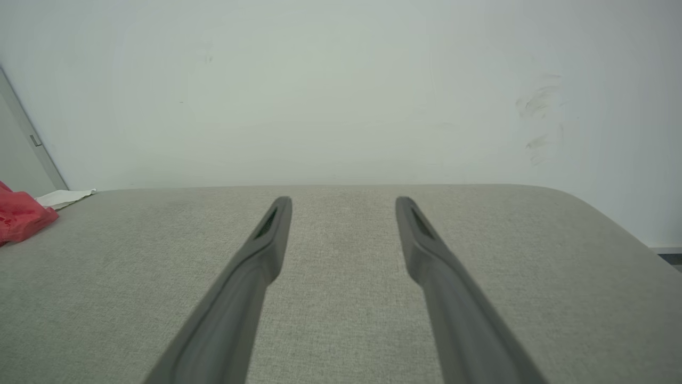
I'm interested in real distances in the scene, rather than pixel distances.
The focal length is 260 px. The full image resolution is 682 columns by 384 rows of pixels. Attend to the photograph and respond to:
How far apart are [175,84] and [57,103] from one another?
16.59 inches

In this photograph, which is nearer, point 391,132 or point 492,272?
point 492,272

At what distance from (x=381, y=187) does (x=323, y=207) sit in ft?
0.42

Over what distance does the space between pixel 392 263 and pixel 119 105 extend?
2.743 ft

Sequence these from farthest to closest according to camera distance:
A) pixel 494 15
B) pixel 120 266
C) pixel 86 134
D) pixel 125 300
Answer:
pixel 86 134 → pixel 494 15 → pixel 120 266 → pixel 125 300

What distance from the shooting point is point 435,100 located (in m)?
0.58

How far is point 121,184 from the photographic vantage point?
81.2cm

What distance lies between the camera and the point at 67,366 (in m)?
0.21

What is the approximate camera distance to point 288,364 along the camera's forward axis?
207mm

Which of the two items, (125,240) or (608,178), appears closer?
(125,240)

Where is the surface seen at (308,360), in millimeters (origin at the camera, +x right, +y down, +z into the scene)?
(-25, 139, 209)

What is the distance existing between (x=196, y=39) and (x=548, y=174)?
0.90 m

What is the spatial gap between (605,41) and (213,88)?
0.86m

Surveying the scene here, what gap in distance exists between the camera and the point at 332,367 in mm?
204

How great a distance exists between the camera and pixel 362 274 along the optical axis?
0.28 m

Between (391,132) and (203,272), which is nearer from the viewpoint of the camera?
(203,272)

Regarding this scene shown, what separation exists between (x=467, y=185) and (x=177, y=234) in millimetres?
491

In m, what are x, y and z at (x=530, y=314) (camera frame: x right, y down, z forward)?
(0.175, 0.115, 0.231)

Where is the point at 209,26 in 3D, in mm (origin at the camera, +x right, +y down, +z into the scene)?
(-295, -371, 579)

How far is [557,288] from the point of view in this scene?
0.25 metres

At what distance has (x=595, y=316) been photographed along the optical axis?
22.4 centimetres

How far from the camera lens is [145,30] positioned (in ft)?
1.97

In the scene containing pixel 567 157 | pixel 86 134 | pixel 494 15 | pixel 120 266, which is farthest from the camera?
pixel 86 134
